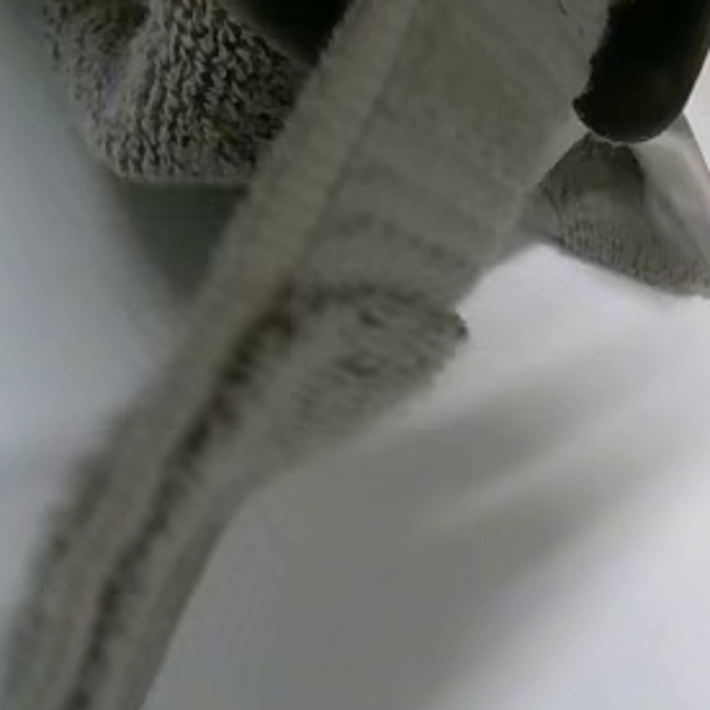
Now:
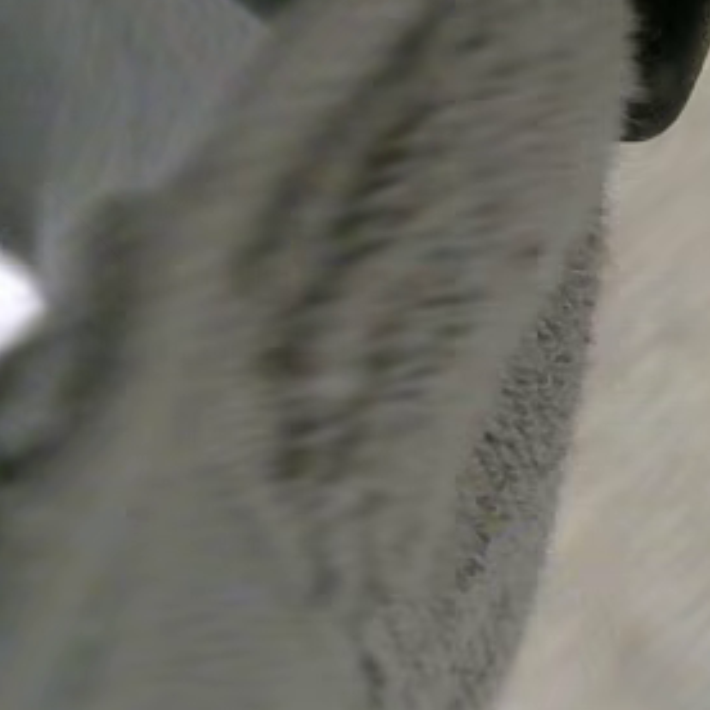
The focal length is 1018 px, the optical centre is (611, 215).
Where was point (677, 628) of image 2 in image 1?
out of view
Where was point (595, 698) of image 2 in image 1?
out of view
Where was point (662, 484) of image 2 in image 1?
out of view
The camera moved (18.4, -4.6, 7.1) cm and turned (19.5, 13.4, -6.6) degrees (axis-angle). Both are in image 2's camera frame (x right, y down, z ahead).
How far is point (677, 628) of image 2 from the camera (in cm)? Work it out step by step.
Match in image 1: out of view, so can't triangulate
Depth ≈ 54.6 cm
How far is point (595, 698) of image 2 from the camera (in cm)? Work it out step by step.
Match in image 1: out of view, so can't triangulate
Depth ≈ 55.1 cm
